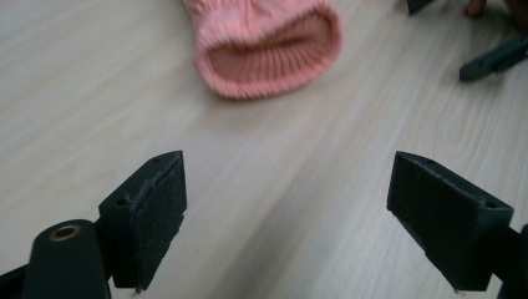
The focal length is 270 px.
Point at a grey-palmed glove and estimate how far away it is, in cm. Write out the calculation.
Position in the image: (264, 52)
Edges: (194, 49), (340, 49)
Size in the image = 340 - 194 = 146 px
True size: about 9.5 cm
Distance from the camera = focal length * true size / size in the image = 270 * 9.5 / 146 = 17.6 cm
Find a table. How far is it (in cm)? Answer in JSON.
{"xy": [75, 94], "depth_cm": 17.6}
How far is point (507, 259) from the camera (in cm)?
6.0
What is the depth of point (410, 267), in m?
0.150
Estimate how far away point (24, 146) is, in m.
0.157
